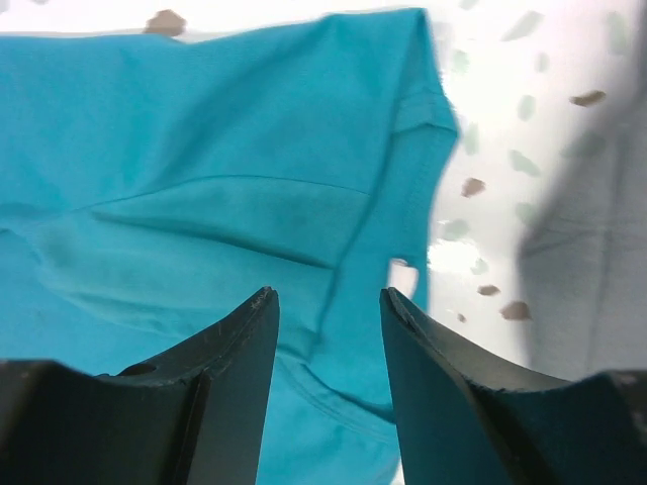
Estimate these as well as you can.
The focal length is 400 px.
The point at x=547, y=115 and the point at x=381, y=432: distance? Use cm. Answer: 19.4 cm.
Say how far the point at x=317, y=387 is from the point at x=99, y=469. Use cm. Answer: 20.1 cm.
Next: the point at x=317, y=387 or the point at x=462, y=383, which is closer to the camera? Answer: The point at x=462, y=383.
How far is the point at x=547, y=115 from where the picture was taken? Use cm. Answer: 18.8 cm.
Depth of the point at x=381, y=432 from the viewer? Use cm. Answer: 23.5 cm.
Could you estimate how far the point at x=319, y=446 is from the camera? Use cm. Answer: 24.4 cm.
